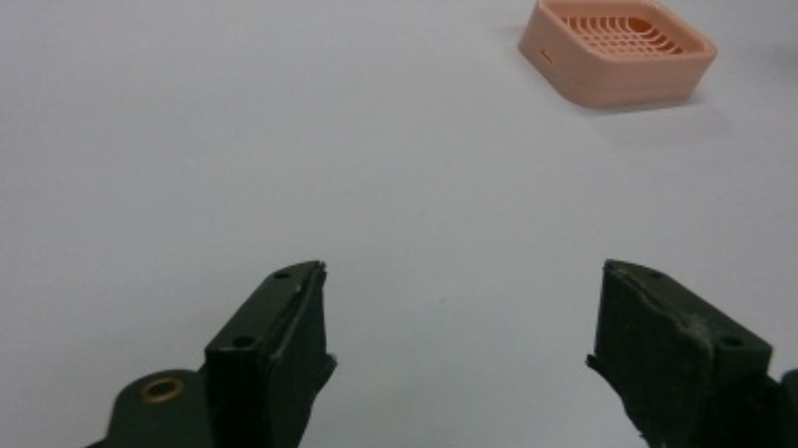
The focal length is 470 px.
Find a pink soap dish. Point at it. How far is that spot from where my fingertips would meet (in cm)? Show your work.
Where the fingertips would meet: pixel (464, 290), depth ≈ 11.4 cm
Pink soap dish: pixel (614, 57), depth ≈ 30.6 cm
Forward = object depth - fingertip depth = 30.6 - 11.4 = 19.2 cm
Right of the fingertips ≈ 11.4 cm
Down from the fingertips ≈ -13.9 cm
Total distance = sqrt(forward^2 + right^2 + down^2) = sqrt(19.2^2 + 11.4^2 + (-13.9)^2) = 26.3 cm
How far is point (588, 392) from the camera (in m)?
0.196
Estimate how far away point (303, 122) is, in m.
0.267
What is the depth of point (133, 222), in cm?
20.3
